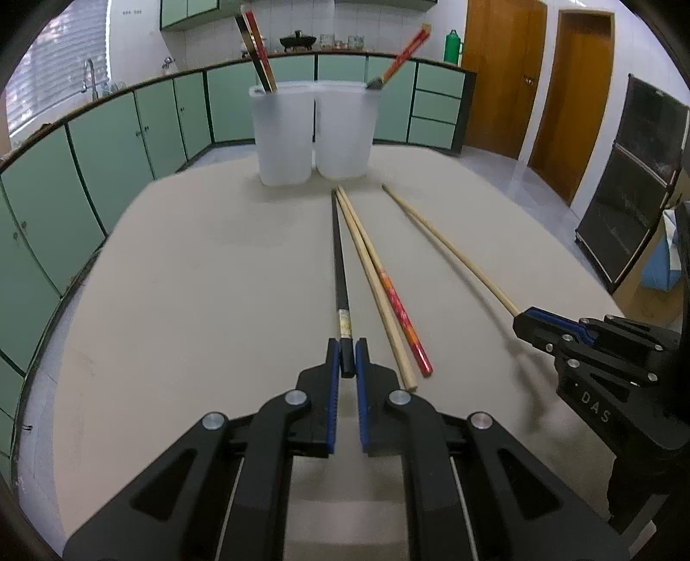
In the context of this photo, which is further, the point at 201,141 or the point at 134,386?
the point at 201,141

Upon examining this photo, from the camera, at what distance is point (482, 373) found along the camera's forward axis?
0.153m

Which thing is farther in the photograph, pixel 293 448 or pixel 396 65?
pixel 396 65

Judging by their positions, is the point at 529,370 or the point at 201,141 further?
the point at 201,141

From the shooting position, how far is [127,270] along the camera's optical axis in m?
0.204

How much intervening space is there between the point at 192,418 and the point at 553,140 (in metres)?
3.194

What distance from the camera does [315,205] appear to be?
278 mm

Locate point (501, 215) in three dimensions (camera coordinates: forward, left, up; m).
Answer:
(0.296, -0.200, 0.088)

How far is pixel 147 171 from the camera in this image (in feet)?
3.831

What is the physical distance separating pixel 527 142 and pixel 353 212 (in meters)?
3.062

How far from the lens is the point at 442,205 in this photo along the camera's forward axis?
298 mm

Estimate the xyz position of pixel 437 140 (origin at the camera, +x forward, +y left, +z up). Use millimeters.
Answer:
(1843, -727, 1161)

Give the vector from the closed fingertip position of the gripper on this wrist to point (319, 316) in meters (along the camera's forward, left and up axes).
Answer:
(0.051, 0.019, 0.012)

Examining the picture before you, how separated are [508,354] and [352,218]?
18.7 cm

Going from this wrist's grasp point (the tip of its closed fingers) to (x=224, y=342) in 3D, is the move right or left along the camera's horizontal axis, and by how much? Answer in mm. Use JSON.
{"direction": "left", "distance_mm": 83}

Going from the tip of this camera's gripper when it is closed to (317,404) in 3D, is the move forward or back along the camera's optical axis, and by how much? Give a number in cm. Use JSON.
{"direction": "back", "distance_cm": 5.4}

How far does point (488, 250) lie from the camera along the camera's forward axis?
242 millimetres

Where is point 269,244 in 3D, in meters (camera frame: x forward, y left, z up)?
(0.232, 0.071, 0.035)

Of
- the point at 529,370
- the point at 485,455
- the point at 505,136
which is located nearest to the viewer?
the point at 485,455

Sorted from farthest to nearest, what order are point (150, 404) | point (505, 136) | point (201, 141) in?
point (505, 136) > point (201, 141) > point (150, 404)

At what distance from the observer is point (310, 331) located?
173 mm

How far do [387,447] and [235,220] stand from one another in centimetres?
26.0

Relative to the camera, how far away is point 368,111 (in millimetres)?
261

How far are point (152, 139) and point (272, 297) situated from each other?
174.6 cm

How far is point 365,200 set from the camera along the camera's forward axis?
29.3cm

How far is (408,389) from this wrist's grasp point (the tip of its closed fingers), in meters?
0.048

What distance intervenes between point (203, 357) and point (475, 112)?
9.589ft
